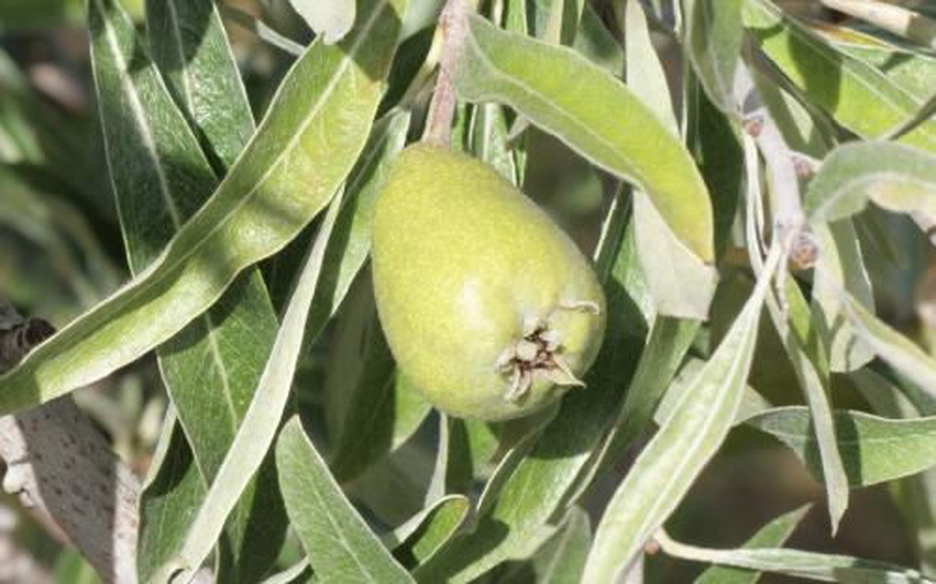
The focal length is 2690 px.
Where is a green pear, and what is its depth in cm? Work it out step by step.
Position in the image: (480, 289)
Opposite edges: (401, 154), (545, 405)
Size in pixels = √((545 - 401)² + (405 - 154)²) = 289 px
Actual size ≈ 2.8 cm
Distance = focal length × actual size / size in pixels = 2690 × 2.8 / 289 = 26.1 cm
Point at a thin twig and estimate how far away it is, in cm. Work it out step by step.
Position in the image: (777, 171)
Opposite edges: (742, 60), (807, 266)
Size in pixels = √((807 - 742)² + (266 - 60)²) = 216 px
Actual size ≈ 2.2 cm
Distance = focal length × actual size / size in pixels = 2690 × 2.2 / 216 = 27.4 cm
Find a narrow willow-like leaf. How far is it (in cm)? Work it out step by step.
Position in the image: (802, 358)
Opposite edges: (745, 137), (835, 526)
Size in pixels = √((835 - 745)² + (526 - 137)²) = 399 px
Actual size ≈ 4.1 cm
Distance = focal length × actual size / size in pixels = 2690 × 4.1 / 399 = 27.6 cm
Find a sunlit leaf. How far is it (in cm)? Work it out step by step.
Position in the image: (588, 122)
Opposite edges: (470, 30), (710, 212)
Size in pixels = √((710 - 470)² + (212 - 30)²) = 301 px
Actual size ≈ 2.9 cm
Distance = focal length × actual size / size in pixels = 2690 × 2.9 / 301 = 25.9 cm
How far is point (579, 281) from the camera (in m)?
0.263
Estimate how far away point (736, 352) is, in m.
0.266
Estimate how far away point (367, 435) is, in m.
0.318
